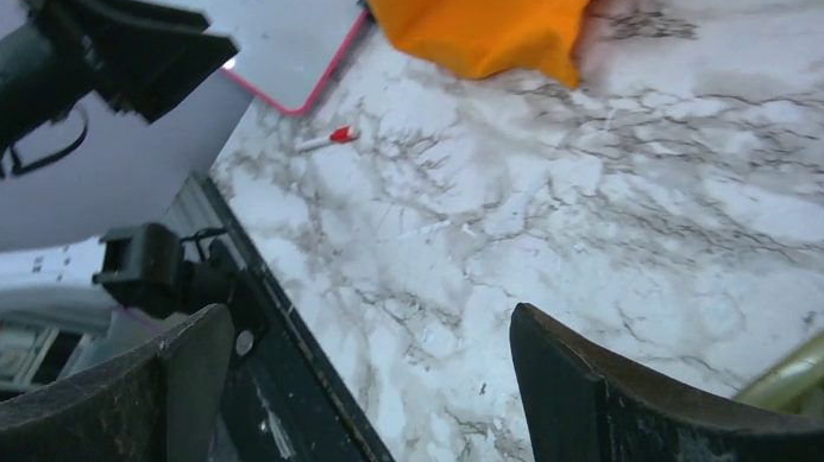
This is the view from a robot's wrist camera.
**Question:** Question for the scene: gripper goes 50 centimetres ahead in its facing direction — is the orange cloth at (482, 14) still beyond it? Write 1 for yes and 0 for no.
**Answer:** 0

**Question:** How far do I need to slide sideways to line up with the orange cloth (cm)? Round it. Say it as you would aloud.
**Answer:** Right: eight centimetres.

